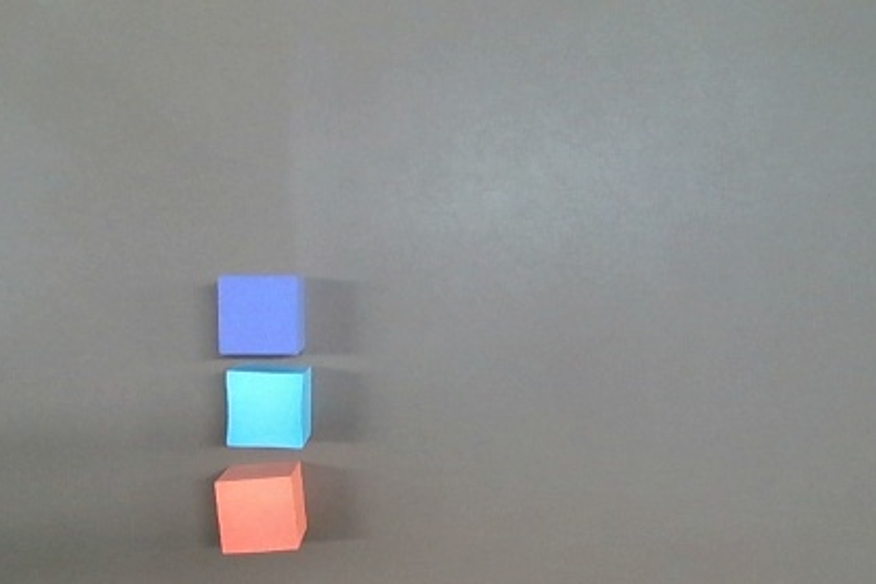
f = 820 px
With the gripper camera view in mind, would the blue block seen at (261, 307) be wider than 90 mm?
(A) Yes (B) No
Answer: B
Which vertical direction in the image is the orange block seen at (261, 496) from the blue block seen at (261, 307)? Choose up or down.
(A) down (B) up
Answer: A
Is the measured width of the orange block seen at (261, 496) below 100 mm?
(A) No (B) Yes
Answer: B
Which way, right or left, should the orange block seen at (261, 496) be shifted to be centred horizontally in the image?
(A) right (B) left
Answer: A
